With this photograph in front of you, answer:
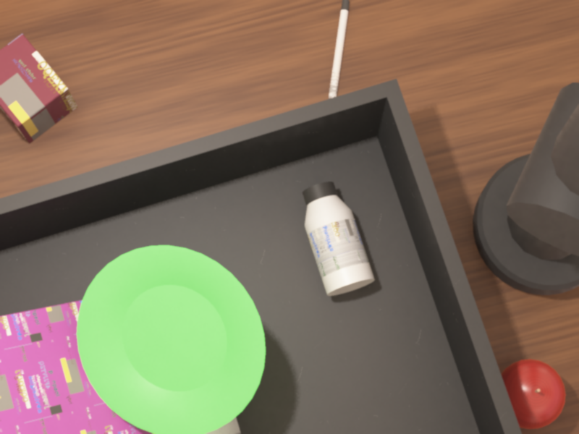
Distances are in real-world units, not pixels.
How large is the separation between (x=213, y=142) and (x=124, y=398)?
22.5 centimetres

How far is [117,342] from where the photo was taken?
1.06 m

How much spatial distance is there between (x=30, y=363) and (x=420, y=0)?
0.50 metres

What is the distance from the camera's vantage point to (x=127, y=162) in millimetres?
1058

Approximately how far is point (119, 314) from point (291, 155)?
22.2cm

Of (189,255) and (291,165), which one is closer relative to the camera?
(189,255)

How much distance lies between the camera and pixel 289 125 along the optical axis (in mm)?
1065

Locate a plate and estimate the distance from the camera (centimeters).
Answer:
(171, 341), 104.7 centimeters

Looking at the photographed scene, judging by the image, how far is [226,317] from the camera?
1.03 m

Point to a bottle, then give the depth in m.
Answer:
(335, 241), 1.118 m

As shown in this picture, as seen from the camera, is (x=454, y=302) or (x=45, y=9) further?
(x=45, y=9)

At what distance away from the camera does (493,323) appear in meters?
1.15

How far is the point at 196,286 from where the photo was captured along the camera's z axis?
1.03 metres

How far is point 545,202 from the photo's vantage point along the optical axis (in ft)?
3.05

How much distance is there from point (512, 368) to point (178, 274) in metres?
0.30

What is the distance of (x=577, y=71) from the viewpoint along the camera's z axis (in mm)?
1203

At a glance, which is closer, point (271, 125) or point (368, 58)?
point (271, 125)

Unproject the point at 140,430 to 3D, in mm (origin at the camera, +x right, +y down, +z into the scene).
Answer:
(-125, 179, 1069)

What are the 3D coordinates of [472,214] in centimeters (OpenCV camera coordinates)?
(16.8, -0.2, 117.2)
